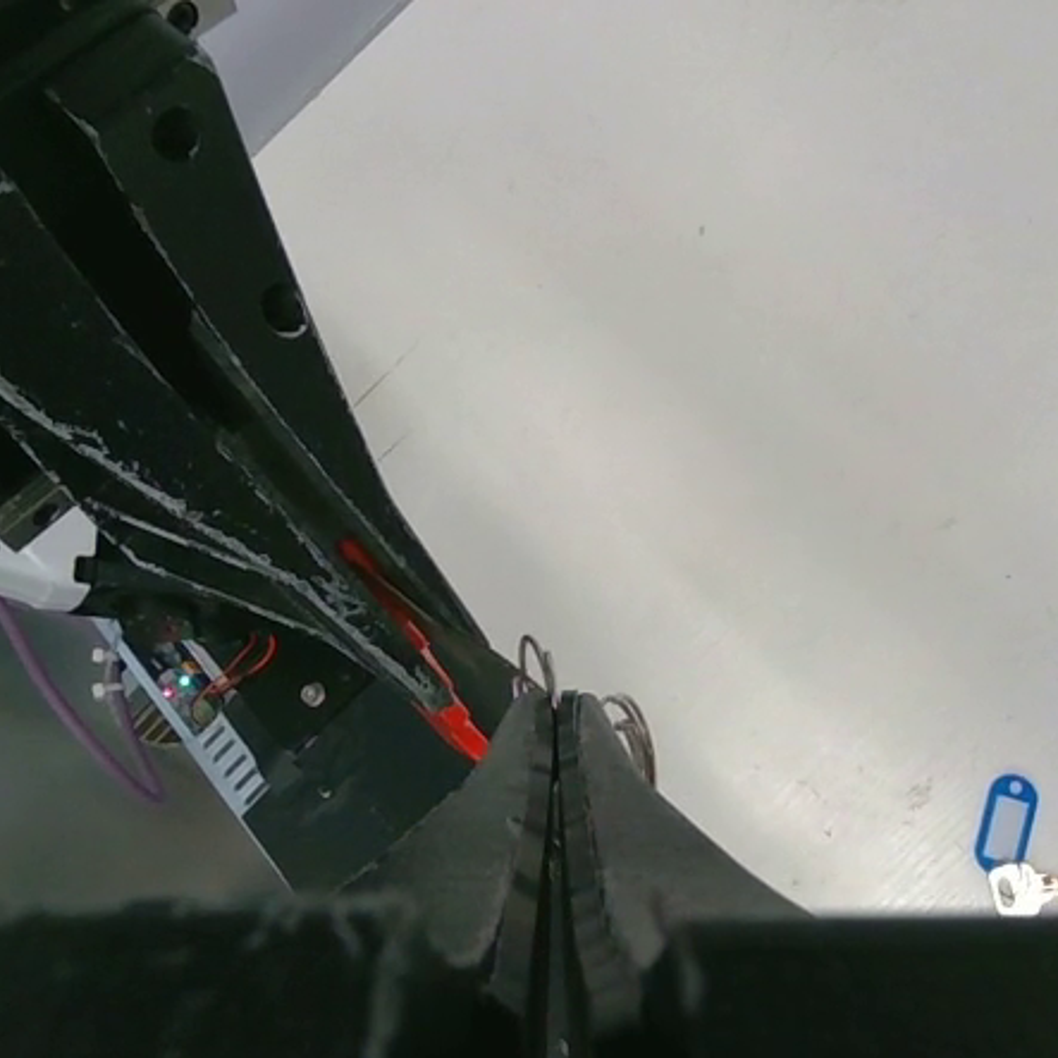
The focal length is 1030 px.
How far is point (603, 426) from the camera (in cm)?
59.6
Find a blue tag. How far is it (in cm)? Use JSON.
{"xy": [1009, 798], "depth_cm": 49.2}
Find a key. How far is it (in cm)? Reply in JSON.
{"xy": [1023, 889], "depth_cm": 47.9}
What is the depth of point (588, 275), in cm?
62.3
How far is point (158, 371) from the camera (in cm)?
16.6
